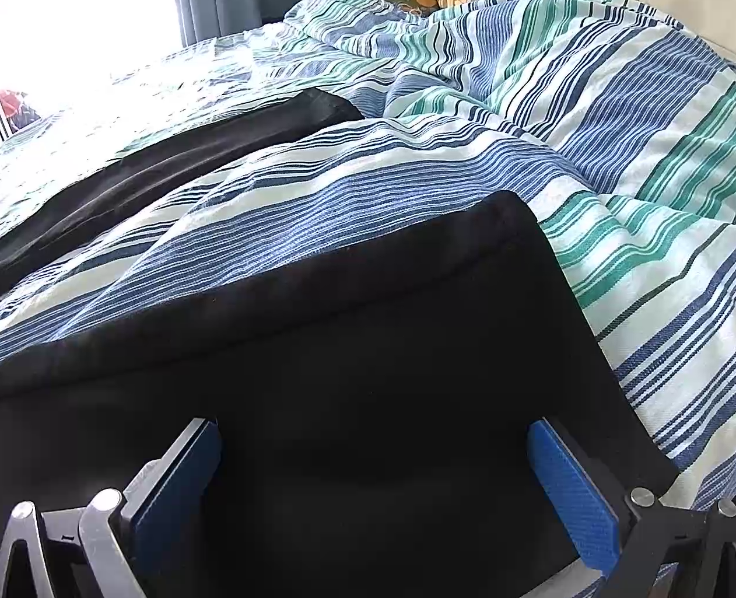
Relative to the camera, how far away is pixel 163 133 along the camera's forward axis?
34.4 centimetres

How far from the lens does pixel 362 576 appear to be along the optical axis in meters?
0.079

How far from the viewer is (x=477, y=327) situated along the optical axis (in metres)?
0.119

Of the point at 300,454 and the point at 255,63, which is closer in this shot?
the point at 300,454

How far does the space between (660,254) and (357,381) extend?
5.47 inches

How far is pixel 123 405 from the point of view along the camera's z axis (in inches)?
4.20

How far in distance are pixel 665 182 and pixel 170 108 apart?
61.6 cm

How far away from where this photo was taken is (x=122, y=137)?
39.6cm

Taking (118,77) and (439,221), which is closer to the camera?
(439,221)

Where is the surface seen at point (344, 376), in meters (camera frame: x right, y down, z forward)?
(-0.007, 0.025, 0.113)

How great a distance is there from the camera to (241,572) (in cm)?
7.8

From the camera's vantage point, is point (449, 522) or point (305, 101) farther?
point (305, 101)

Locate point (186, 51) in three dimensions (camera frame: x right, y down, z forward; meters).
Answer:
(-0.685, -0.946, 0.991)

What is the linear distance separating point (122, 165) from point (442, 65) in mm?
377

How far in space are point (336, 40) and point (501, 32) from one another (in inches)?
16.59

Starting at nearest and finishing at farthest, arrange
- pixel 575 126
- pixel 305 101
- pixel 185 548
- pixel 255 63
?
pixel 185 548, pixel 575 126, pixel 305 101, pixel 255 63

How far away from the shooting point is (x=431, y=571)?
3.13 inches

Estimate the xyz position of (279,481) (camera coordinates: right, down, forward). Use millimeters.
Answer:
(-28, 55, 98)

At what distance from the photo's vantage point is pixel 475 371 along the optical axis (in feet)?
0.368

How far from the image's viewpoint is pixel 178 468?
7.9 cm

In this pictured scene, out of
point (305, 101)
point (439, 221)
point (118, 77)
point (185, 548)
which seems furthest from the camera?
point (118, 77)

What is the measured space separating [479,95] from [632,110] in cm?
17.5

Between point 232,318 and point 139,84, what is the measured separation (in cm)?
109.9
